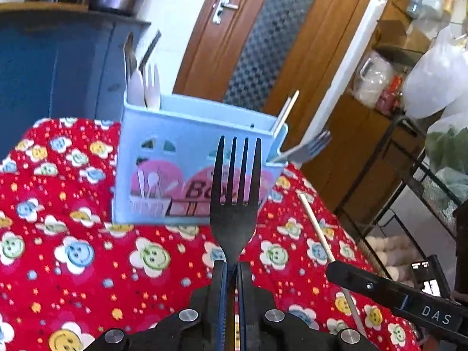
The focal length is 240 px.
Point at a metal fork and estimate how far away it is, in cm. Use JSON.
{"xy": [234, 224], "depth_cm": 13.1}
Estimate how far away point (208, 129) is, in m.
0.203
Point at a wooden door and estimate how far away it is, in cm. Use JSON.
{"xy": [270, 24], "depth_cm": 105.7}
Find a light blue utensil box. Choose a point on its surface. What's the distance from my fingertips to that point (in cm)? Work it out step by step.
Where the fingertips would meet: at (234, 268), depth ≈ 13.1 cm
Light blue utensil box: at (160, 141), depth ≈ 19.7 cm
Ahead = object depth - fingertip depth = 19.7 - 13.1 = 6.6 cm
Right of the fingertips ≈ -6.3 cm
Down from the fingertips ≈ -9.0 cm
Straight-line distance = √(ahead² + right² + down²) = √(6.6² + (-6.3)² + (-9.0)²) = 12.8 cm
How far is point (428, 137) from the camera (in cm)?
42.2
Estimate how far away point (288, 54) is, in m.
1.174
